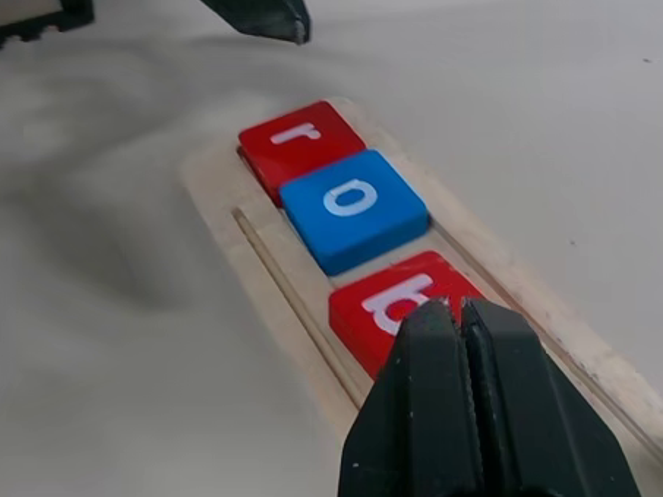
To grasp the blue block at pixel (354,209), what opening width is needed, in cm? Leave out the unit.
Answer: 3.2
